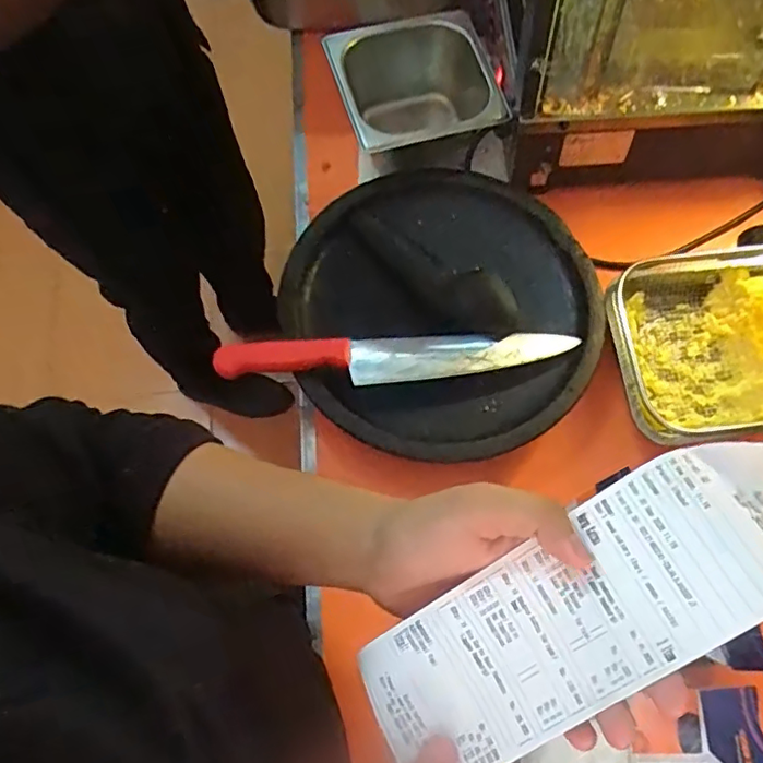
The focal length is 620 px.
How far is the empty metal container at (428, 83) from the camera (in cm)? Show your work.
Opposite edges: (340, 96), (491, 63)
Actual span ≈ 18.7 cm
Span in the image = √((491 − 340)² + (96 − 63)²) = 155 px
Distance from the camera = focal length × actual span ÷ span in the image = 620 × 18.7 ÷ 155 = 74.8 cm
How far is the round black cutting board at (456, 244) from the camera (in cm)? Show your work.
Opposite edges: (278, 315), (604, 315)
Actual span ≈ 35.4 cm
Span in the image = 604 − 278 = 326 px
Distance from the camera = focal length × actual span ÷ span in the image = 620 × 35.4 ÷ 326 = 67.3 cm
